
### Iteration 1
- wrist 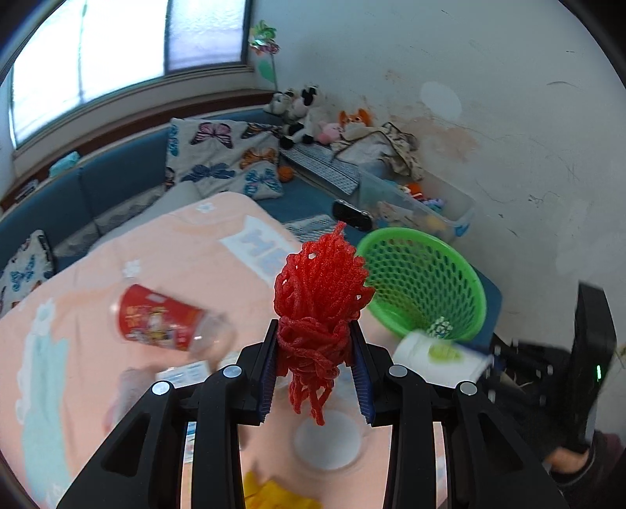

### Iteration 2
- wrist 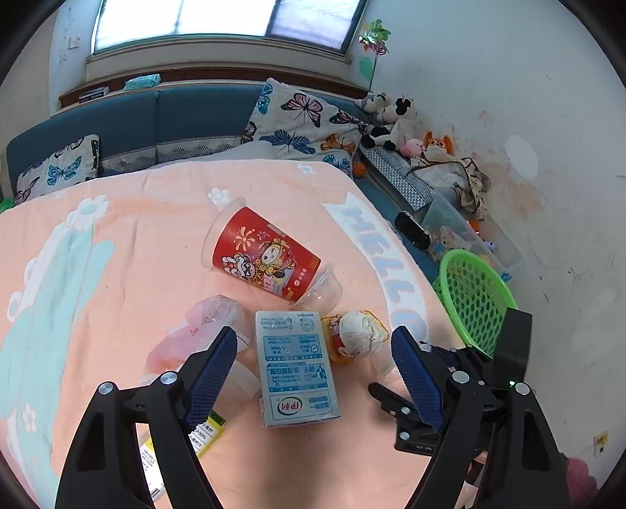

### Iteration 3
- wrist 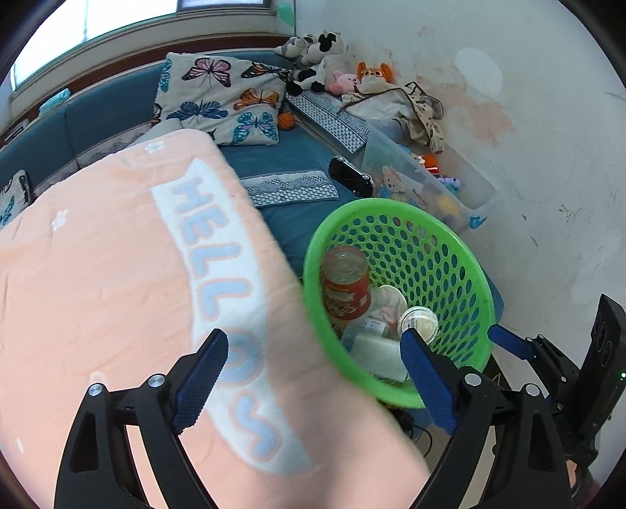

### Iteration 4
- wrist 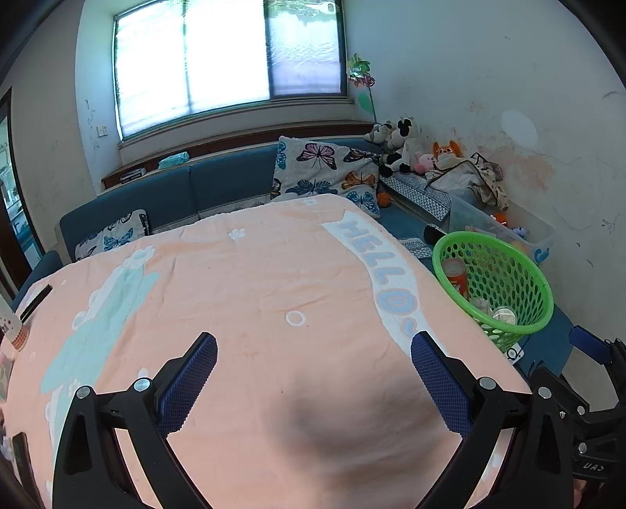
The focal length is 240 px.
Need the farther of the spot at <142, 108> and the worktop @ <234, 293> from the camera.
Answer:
spot at <142, 108>
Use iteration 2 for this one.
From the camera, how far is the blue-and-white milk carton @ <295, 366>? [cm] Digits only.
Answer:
19.3
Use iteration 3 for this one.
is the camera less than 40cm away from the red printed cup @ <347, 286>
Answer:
yes
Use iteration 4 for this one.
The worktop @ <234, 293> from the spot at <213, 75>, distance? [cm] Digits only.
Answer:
199.7
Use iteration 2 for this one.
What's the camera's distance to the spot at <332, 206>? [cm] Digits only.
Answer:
43.2
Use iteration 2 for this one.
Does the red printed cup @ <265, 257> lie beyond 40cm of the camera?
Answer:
no
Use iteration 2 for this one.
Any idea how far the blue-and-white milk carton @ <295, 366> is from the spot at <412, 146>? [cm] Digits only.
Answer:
121.2
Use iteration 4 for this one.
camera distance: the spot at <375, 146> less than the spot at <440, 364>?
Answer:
no
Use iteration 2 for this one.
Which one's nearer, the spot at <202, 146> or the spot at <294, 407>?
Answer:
spot at <294, 407>
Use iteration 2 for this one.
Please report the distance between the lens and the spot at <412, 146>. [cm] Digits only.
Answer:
104.0
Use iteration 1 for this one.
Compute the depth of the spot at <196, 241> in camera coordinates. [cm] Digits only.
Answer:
41.2
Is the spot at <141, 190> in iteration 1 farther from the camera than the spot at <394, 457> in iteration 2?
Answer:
yes
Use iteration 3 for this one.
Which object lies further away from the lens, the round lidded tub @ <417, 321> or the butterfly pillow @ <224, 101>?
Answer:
butterfly pillow
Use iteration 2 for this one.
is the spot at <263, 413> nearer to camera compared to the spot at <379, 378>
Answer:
yes
